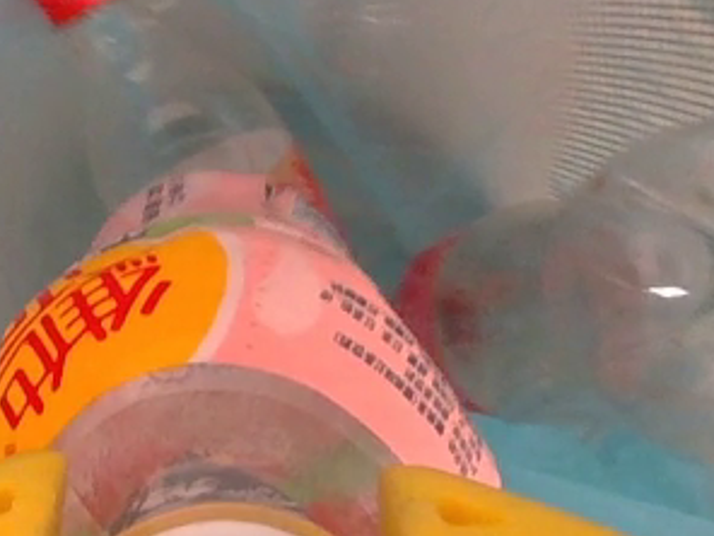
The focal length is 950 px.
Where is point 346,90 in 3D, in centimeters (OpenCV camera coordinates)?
(-0.3, -5.3, 28.3)

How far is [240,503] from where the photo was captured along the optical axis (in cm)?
8.2

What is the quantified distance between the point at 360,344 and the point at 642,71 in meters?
0.164

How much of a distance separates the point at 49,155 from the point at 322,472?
19.2cm

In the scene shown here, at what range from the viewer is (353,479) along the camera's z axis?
0.100 metres

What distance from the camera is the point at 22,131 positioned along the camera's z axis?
25.5cm

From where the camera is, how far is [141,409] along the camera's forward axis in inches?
3.87

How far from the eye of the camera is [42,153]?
26.1cm

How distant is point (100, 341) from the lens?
107 mm

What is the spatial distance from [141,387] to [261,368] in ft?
0.042

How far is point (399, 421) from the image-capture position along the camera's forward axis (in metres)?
0.106

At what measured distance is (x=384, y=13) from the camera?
27.3 cm

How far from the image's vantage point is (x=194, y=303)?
4.17 inches

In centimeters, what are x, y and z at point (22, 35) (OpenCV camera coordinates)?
(-9.3, -6.5, 25.2)

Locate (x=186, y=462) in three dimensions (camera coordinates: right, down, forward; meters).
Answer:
(-0.016, 0.018, 0.090)

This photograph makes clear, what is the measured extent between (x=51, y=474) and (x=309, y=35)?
0.213 meters
